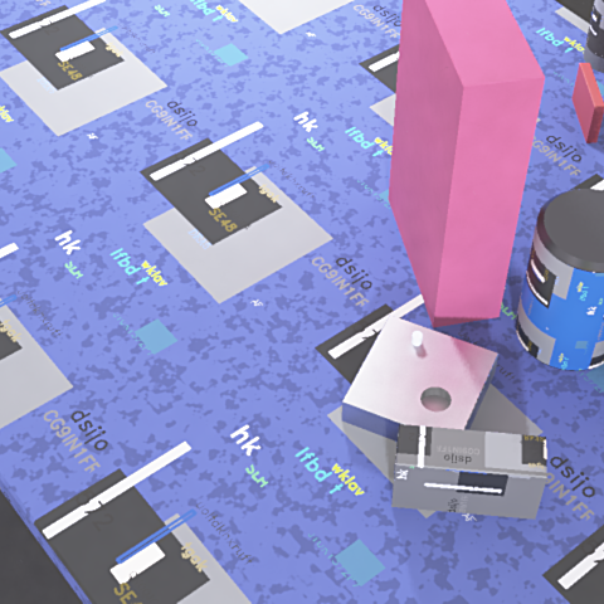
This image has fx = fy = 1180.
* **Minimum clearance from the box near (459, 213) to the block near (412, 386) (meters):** 0.02
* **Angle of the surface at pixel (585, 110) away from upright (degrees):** 0
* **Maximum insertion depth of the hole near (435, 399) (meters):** 0.01
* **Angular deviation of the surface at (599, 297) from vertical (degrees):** 0
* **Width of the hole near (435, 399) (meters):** 0.02
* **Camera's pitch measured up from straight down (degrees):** 40
